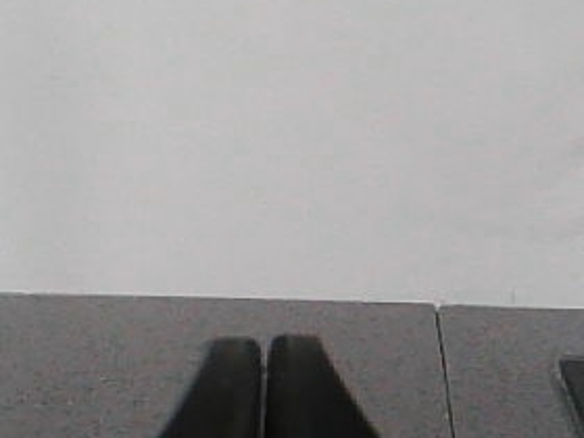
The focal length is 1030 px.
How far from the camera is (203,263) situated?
2.233 ft

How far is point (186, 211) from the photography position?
0.674m

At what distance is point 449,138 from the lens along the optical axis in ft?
2.111

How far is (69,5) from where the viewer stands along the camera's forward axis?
0.651 meters

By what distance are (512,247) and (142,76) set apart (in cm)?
25.9

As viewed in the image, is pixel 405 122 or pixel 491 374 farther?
pixel 405 122

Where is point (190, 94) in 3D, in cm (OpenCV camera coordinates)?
(-6.5, -7.9, 65.5)

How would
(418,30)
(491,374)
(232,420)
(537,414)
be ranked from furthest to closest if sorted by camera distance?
(418,30)
(491,374)
(537,414)
(232,420)

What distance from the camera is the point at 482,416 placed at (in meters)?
0.494

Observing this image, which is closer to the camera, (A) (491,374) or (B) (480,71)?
(A) (491,374)

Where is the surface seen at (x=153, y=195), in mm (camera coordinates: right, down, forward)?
(-91, -15, 673)

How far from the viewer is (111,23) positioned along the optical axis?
0.651 meters

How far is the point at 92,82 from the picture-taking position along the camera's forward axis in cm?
66.1

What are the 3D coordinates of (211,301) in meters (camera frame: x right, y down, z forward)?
(-0.053, 0.054, 0.672)

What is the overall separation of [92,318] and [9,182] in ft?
0.370

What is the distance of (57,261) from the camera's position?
692mm

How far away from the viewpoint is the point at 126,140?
66.7 centimetres

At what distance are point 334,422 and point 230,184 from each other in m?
0.573

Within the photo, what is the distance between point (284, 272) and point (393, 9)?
0.600 ft

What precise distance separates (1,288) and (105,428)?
25.0 cm

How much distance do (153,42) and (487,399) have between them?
304 millimetres

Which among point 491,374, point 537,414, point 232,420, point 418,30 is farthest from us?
point 418,30

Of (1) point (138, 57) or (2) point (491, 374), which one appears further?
(1) point (138, 57)
